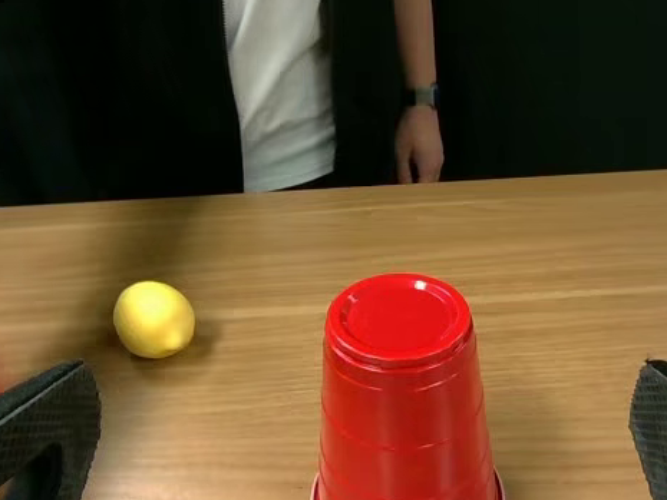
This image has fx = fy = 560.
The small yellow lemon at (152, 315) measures 2 in across.
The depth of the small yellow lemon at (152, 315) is 15 in.
